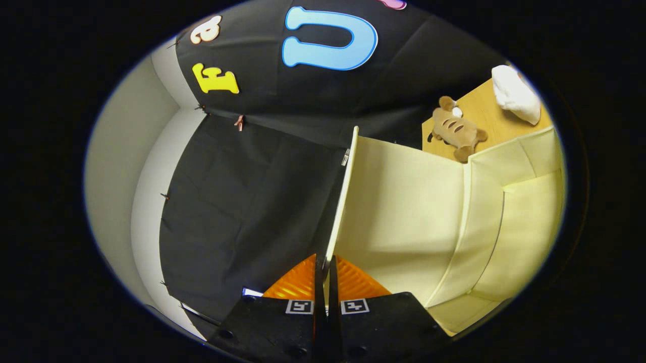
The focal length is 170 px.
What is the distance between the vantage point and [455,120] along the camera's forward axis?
32.1 cm

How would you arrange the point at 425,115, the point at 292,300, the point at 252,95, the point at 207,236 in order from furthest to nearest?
the point at 207,236, the point at 252,95, the point at 425,115, the point at 292,300

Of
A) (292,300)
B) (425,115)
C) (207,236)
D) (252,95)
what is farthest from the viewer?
(207,236)

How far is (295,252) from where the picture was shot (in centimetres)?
78.7

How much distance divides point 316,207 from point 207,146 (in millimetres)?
881

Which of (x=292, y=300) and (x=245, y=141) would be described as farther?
(x=245, y=141)

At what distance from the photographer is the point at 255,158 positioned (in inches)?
34.17

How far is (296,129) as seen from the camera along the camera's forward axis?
85.4 centimetres

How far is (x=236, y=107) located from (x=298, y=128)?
0.445 meters

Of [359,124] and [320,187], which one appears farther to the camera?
[320,187]

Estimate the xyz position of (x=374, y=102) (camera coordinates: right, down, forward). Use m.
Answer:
(0.192, -0.397, 0.562)

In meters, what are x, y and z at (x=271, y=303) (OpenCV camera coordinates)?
(-0.028, 0.068, 0.061)

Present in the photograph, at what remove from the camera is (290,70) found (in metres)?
0.473

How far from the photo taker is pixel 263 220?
0.808 meters

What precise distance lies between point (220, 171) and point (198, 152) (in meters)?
0.301

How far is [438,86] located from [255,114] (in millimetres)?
958

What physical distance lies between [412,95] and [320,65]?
351 mm

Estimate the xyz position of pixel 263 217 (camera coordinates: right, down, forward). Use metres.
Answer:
(-0.332, 0.177, 0.811)

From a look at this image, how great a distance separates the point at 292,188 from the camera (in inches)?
32.99

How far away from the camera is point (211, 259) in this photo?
2.450ft

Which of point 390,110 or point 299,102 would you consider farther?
point 299,102

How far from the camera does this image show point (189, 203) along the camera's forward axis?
80.7 centimetres

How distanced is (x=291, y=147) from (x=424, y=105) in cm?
70.0
